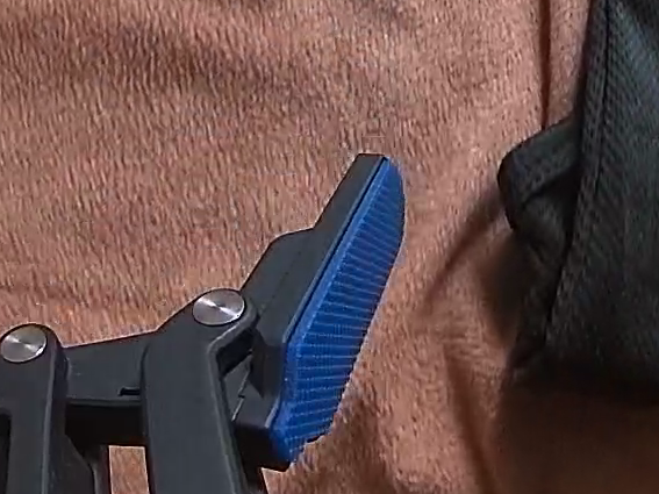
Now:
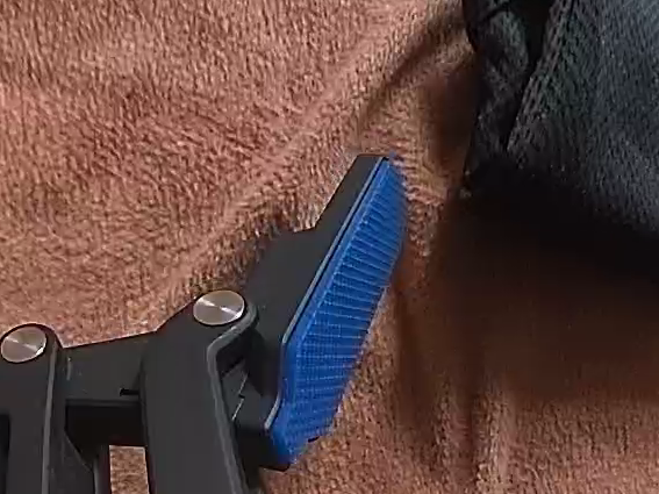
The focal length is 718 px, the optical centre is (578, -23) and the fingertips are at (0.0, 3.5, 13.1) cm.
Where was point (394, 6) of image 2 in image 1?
[438, 201]
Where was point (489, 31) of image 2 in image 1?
[526, 219]
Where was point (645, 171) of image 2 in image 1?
out of view
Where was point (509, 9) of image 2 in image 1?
[542, 195]
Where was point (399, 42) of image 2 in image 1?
[446, 237]
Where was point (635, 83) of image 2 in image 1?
out of view
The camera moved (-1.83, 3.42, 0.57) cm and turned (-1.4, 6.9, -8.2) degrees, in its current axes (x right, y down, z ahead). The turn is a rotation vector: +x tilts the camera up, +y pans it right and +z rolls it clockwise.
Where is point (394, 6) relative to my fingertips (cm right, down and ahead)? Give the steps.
Match in image 1: (438, 201)
Lens distortion: small
With the camera's turn undone = (438, 201) rotated by (1.4, -6.9, 8.2) degrees = (317, 160)
Shift in y = 160 − 6 = 154 px
Pixels from centre = 160 − (-23) = 183 px
Depth = (focal length × move down − pixels from centre × move ahead) / shift = (718 × 3.42 − 183 × 0.57) / 154 = (2455.56 − 104.31) / 154 = 2351.25 / 154 = 15.3 cm
Right of the camera = (x − centre x) × depth / focal length = (394 − 578) × 15.3 / 718 = -3.9 cm
Down from the camera = (y − centre y) × depth / focal length = (6 − (-23)) × 15.3 / 718 = 0.6 cm
Offset = (right, down, depth) − fingertips = (-3.9, 0.6, 15.3) − (0.0, 3.5, 13.1) = (-3.9, -2.9, 2.2) cm
Between the fingers? no
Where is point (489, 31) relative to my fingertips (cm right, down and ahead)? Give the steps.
Match in image 1: (526, 219)
Lens distortion: small
With the camera's turn undone = (526, 219) rotated by (1.4, -6.9, 8.2) degrees = (406, 188)
Shift in y = 188 − 31 = 157 px
Pixels from centre = 188 − (-23) = 211 px
Depth = (focal length × move down − pixels from centre × move ahead) / shift = (718 × 3.42 − 211 × 0.57) / 157 = (2455.56 − 120.27) / 157 = 2335.29 / 157 = 14.9 cm
Right of the camera = (x − centre x) × depth / focal length = (489 − 578) × 14.9 / 718 = -1.8 cm
Down from the camera = (y − centre y) × depth / focal length = (31 − (-23)) × 14.9 / 718 = 1.1 cm
Offset = (right, down, depth) − fingertips = (-1.8, 1.1, 14.9) − (0.0, 3.5, 13.1) = (-1.8, -2.4, 1.8) cm
Between the fingers? no
